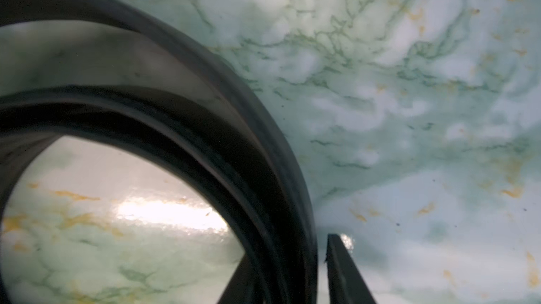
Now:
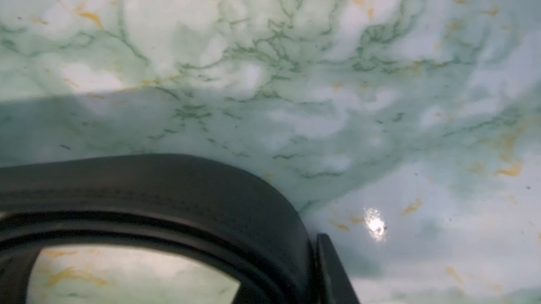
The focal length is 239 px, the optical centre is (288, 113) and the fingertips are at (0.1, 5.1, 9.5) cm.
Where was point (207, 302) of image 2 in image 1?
[219, 269]
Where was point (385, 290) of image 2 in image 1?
[387, 282]
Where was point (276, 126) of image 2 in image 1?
[319, 113]
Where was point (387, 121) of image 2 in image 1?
[418, 128]
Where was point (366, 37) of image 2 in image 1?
[413, 50]
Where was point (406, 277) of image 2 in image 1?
[408, 273]
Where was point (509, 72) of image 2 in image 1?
[526, 106]
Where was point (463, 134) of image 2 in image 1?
[479, 152]
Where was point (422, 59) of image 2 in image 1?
[457, 79]
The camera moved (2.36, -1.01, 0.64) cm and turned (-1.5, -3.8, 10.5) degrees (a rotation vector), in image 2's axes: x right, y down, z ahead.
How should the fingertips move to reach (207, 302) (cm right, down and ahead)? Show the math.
Same point in image 1: (219, 269)
Lens distortion: small
Corrected for the turn = (219, 269) rotated by (1.5, 3.8, -10.5) degrees = (265, 267)
Parallax in x = 265 - 207 = 58 px
Pixels from centre = 265 - 288 = -23 px
Depth = (focal length × move right - pixels from centre × move ahead) / parallax = (239 × 2.36 - (-23) × 0.64) / 58 = (564.04 - (-14.72)) / 58 = 578.76 / 58 = 10.0 cm
Right of the camera ≈ -3.4 cm
Down from the camera ≈ 7.4 cm
From the fingertips = (right, down, depth) - fingertips = (-3.4, 7.4, 10.0) - (0.1, 5.1, 9.5) = (-3.5, 2.3, 0.5) cm
Would the fingertips close on that exact spot? no
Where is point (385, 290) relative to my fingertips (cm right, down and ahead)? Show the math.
Same point in image 1: (387, 282)
Lens distortion: small
Corrected for the turn = (387, 282) rotated by (1.5, 3.8, -10.5) degrees = (434, 256)
Parallax in x = 434 - 385 = 49 px
Pixels from centre = 434 - 288 = 146 px
Depth = (focal length × move right - pixels from centre × move ahead) / parallax = (239 × 2.36 - 146 × 0.64) / 49 = (564.04 - 93.44) / 49 = 470.6 / 49 = 9.6 cm
Right of the camera ≈ 3.9 cm
Down from the camera ≈ 6.7 cm
From the fingertips = (right, down, depth) - fingertips = (3.9, 6.7, 9.6) - (0.1, 5.1, 9.5) = (3.8, 1.6, 0.1) cm
Would the fingertips close on that exact spot? maybe
